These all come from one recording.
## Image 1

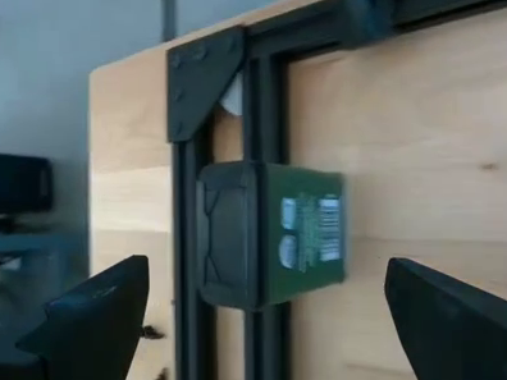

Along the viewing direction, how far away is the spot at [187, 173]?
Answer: about 26.1 cm
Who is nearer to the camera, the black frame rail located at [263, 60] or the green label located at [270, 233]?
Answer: the green label
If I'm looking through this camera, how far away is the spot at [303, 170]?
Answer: about 18.3 cm
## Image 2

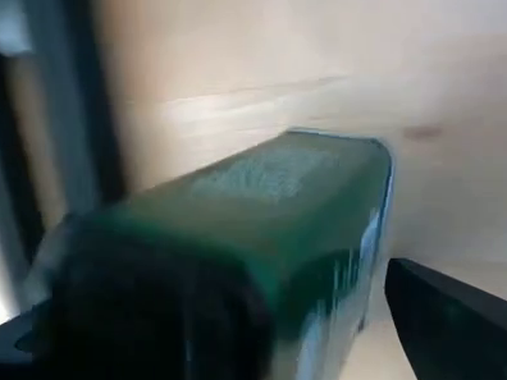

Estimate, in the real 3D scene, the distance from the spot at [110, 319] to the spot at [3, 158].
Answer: about 14.0 cm
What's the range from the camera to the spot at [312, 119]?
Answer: about 11.5 cm
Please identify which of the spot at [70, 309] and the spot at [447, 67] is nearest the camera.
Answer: the spot at [70, 309]
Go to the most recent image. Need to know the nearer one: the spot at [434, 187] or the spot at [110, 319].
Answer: the spot at [110, 319]
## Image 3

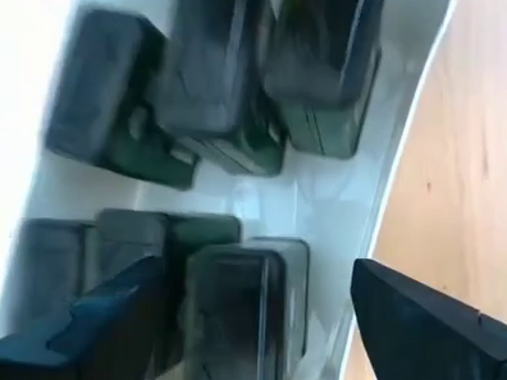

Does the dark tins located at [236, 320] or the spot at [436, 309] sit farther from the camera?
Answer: the dark tins located at [236, 320]
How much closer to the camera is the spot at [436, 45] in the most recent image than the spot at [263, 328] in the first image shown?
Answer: 3.2 cm
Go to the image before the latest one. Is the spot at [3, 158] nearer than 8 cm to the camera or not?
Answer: no
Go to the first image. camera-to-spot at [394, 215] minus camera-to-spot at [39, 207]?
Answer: about -135.7 cm
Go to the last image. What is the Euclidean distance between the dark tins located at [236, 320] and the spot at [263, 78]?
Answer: about 7.8 cm
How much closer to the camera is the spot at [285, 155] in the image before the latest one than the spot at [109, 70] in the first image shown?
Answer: 23.4 cm
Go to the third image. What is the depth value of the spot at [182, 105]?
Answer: about 13.7 cm
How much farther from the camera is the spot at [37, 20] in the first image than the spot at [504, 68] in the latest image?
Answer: 148.5 cm
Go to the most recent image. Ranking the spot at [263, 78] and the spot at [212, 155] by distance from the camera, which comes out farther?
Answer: the spot at [212, 155]
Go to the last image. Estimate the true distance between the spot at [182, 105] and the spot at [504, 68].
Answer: about 14.8 cm
